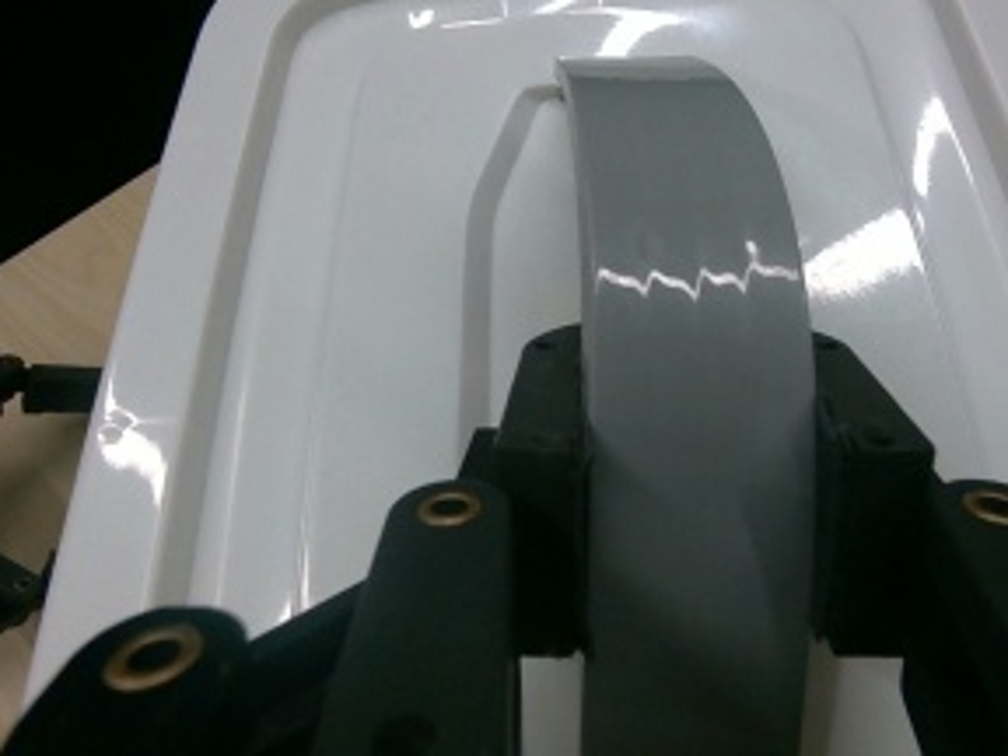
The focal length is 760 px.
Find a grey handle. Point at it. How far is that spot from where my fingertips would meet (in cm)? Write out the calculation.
Where the fingertips would meet: at (674, 394), depth ≈ 11.2 cm
Grey handle: at (687, 425), depth ≈ 7.8 cm
Ahead = object depth - fingertip depth = 7.8 - 11.2 = -3.4 cm
Right of the fingertips ≈ -0.1 cm
Down from the fingertips ≈ 0.1 cm
Distance = √(ahead² + right² + down²) = √((-3.4)² + (-0.1)² + 0.1²) = 3.4 cm
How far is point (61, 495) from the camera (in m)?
0.34
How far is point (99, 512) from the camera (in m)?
0.11
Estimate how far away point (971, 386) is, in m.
0.12
